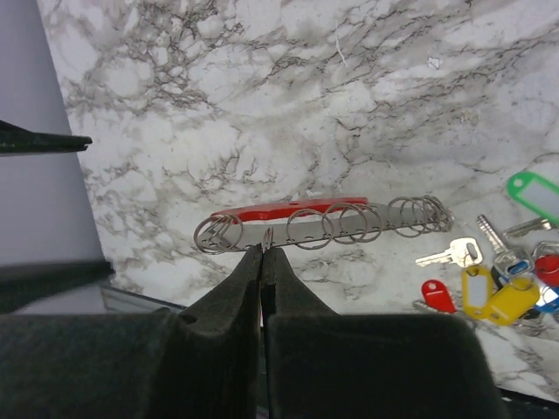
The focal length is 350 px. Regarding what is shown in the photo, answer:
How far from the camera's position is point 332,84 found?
0.311m

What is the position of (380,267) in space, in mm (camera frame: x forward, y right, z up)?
(329, 95, -54)

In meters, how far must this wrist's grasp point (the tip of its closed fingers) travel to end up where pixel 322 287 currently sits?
0.241

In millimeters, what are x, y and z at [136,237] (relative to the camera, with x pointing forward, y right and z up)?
(572, -241, -45)

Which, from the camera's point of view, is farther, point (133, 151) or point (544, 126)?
point (133, 151)

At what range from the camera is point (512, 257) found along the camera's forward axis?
259 mm

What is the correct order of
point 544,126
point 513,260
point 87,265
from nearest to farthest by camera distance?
point 87,265, point 544,126, point 513,260

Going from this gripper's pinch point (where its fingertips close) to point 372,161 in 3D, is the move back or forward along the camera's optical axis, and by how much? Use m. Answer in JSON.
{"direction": "forward", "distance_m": 0.158}

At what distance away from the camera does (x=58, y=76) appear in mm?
589

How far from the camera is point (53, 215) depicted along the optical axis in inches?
24.65

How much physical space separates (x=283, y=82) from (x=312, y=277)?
0.677ft

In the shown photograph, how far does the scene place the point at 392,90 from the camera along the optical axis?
0.925 feet

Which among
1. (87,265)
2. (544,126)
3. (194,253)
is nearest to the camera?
(87,265)

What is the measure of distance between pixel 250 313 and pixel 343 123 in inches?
10.46

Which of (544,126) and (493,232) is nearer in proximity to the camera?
(544,126)

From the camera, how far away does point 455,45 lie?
24.9cm

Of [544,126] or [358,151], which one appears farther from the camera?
[358,151]

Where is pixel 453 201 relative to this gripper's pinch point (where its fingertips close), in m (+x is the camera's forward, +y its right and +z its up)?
(0.127, 0.146, 0.026)

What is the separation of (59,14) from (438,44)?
577 millimetres

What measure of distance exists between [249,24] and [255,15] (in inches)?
0.42

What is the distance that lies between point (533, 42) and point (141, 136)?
0.455 metres

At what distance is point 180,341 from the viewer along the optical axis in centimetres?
3.4

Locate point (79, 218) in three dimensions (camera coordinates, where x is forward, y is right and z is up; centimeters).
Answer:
(66.3, -39.1, -1.5)

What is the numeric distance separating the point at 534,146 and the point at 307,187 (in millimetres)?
190

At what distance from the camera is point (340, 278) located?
35.9cm

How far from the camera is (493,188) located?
258 mm

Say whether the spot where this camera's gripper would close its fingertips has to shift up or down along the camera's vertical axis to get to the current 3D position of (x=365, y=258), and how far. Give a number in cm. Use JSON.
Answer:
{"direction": "down", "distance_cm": 2.8}
